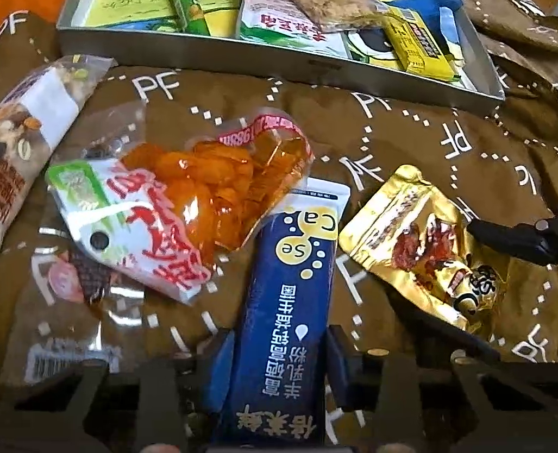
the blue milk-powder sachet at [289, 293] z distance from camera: 0.158m
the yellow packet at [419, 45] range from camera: 0.320m
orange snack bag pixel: [188, 200]
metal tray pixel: [275, 51]
